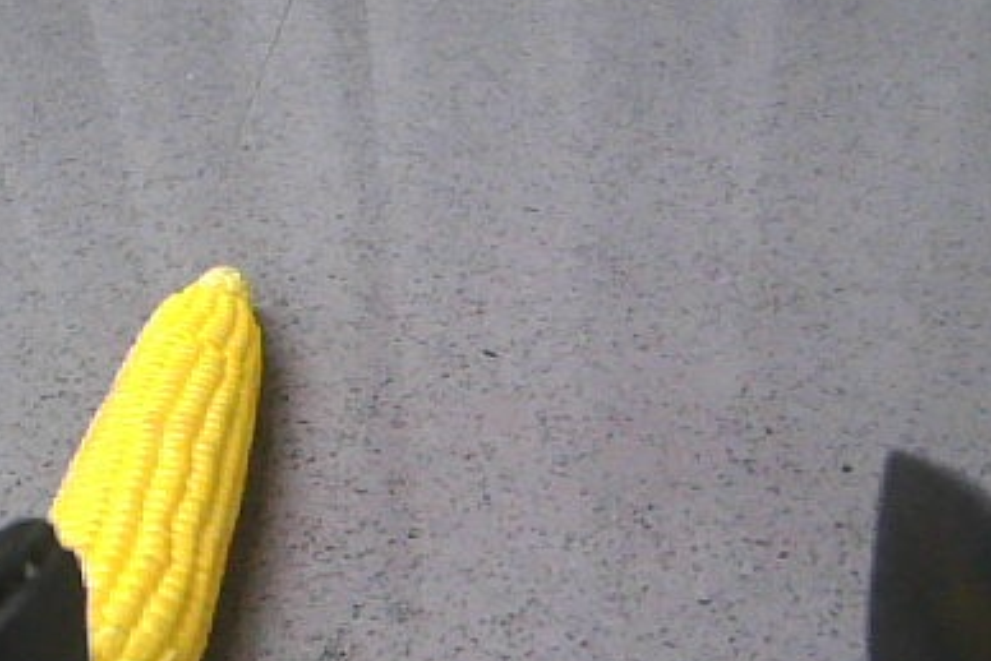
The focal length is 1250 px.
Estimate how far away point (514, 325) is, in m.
0.463
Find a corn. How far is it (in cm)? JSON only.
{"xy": [144, 509], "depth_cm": 33.0}
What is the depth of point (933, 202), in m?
0.520
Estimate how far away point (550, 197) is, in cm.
53.5
